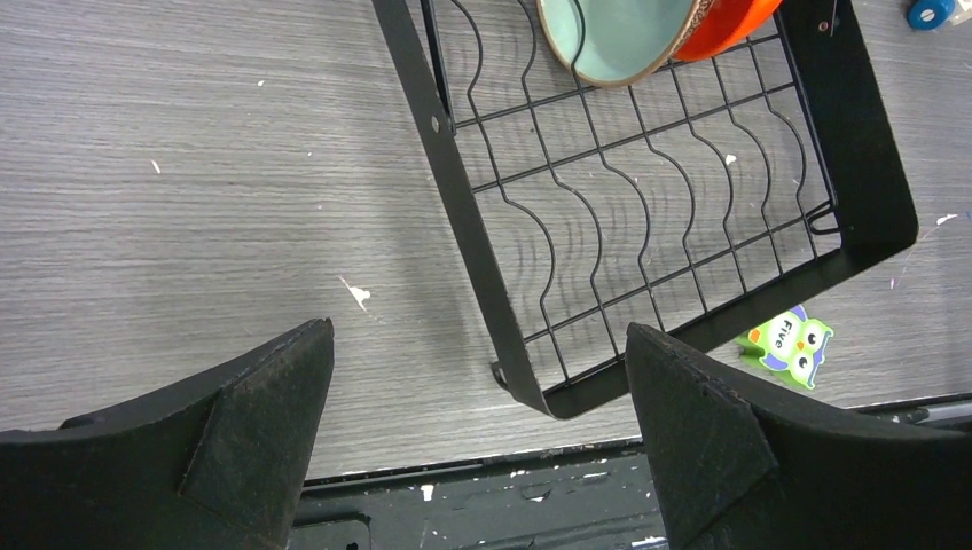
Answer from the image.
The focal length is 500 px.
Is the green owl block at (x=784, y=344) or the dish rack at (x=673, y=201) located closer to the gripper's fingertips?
dish rack
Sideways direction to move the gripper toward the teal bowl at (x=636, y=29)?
right
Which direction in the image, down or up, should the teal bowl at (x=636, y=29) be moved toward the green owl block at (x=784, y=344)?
down
